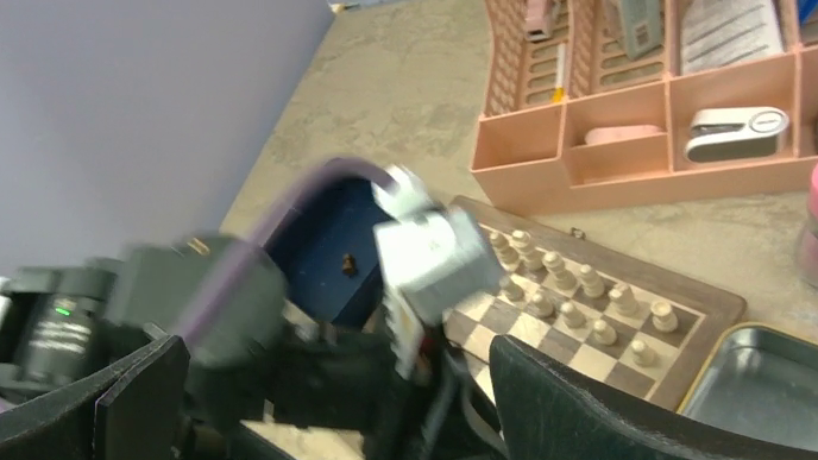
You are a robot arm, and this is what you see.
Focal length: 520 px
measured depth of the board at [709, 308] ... 38.9 cm
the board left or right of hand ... right
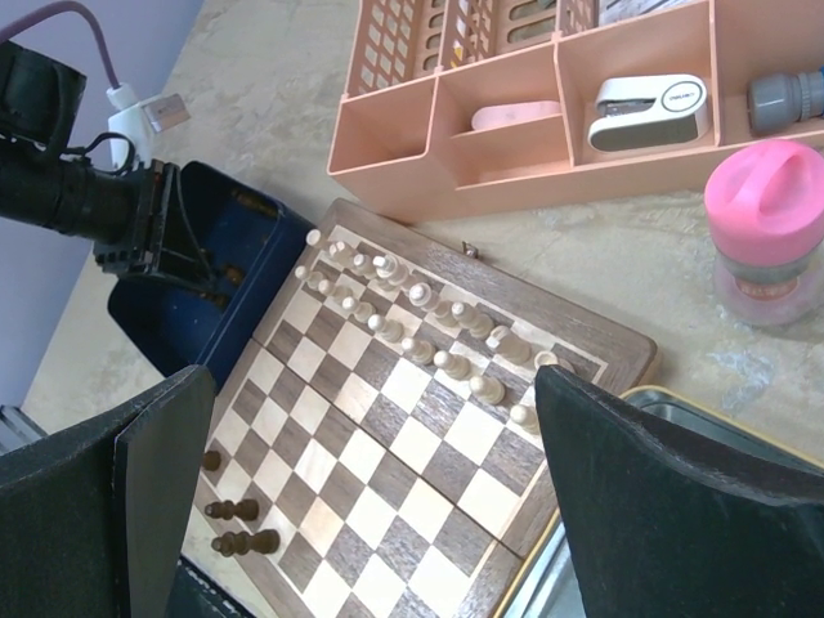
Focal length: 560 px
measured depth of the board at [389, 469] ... 37.5 cm
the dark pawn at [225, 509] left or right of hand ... left
